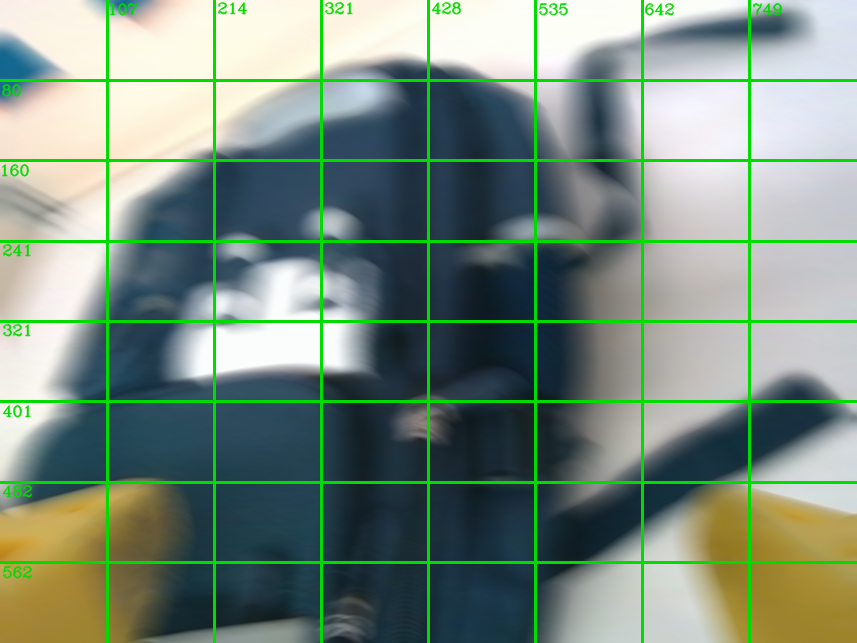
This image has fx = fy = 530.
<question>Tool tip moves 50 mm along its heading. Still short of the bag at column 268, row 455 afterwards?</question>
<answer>yes</answer>
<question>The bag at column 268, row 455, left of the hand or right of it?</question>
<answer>left</answer>
